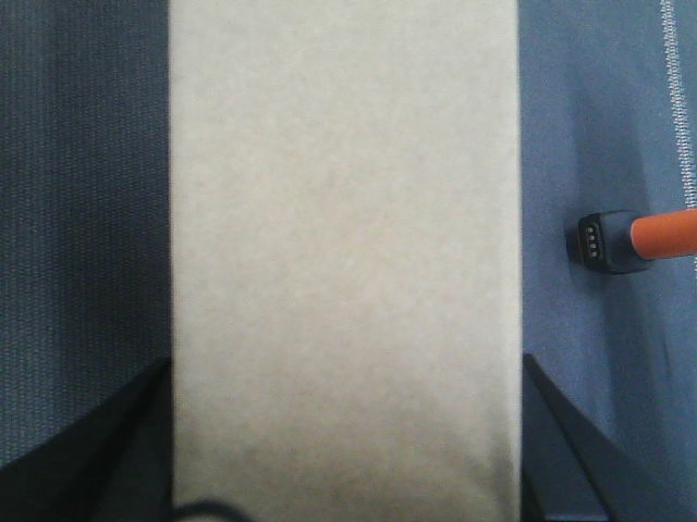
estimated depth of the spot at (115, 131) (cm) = 17.8
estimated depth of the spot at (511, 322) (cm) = 7.4
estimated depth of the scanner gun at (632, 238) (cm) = 30.6
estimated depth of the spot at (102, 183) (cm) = 17.4
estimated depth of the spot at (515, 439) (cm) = 7.3
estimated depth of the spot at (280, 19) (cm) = 7.6
